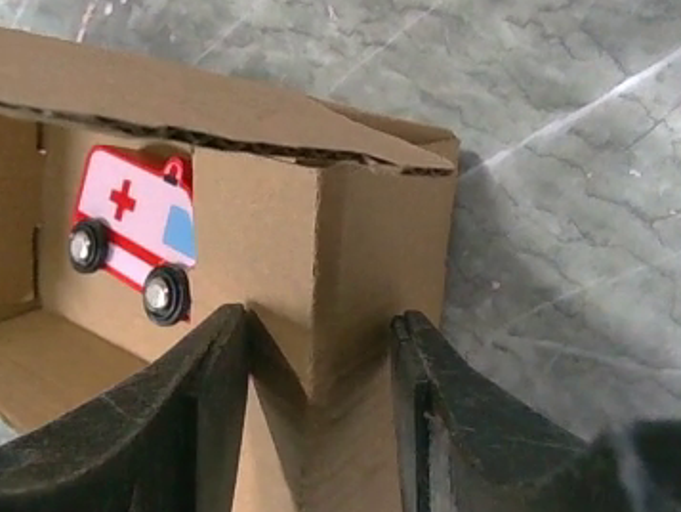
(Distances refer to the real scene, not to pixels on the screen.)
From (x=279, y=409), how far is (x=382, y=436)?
3.0 centimetres

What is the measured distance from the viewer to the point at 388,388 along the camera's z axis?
163mm

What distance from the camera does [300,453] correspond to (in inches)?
5.67

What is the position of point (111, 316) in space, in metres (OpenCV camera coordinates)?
(-0.079, 0.021, 0.259)

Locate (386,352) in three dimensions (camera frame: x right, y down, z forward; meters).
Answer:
(0.010, 0.020, 0.160)

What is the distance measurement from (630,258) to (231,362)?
0.082 meters

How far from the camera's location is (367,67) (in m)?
0.187

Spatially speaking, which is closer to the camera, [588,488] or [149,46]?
[588,488]

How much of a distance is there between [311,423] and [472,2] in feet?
0.323

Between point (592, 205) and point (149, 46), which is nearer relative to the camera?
point (592, 205)

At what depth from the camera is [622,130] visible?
0.149m

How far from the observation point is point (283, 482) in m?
0.149

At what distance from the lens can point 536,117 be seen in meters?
0.160

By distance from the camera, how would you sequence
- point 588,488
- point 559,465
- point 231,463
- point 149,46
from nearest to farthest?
point 588,488
point 559,465
point 231,463
point 149,46

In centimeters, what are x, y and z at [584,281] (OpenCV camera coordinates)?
(5.1, 0.5, 15.7)

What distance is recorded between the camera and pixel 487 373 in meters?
0.174

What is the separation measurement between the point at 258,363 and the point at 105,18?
0.521ft

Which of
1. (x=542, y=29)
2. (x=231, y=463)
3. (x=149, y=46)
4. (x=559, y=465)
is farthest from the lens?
(x=149, y=46)

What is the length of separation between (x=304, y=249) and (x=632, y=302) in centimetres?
6.9

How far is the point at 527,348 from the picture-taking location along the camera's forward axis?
0.167 metres

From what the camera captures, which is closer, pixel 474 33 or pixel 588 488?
pixel 588 488

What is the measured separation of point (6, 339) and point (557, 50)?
0.696 feet

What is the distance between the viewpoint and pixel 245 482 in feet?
0.515
